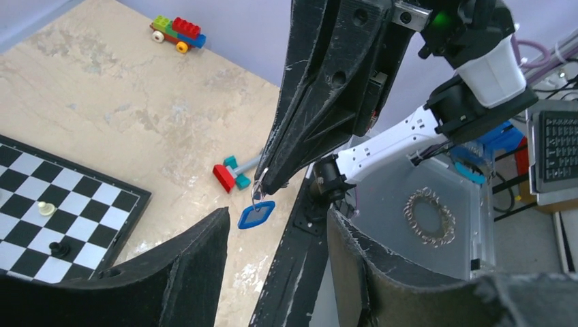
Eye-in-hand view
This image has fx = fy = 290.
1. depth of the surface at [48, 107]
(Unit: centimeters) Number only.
59.5
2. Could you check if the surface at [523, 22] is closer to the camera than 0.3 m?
no
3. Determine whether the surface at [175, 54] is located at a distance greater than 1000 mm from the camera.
no
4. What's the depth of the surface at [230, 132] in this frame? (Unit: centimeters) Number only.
71.9
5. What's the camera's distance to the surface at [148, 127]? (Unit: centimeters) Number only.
65.2
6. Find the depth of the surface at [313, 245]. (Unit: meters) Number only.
0.652
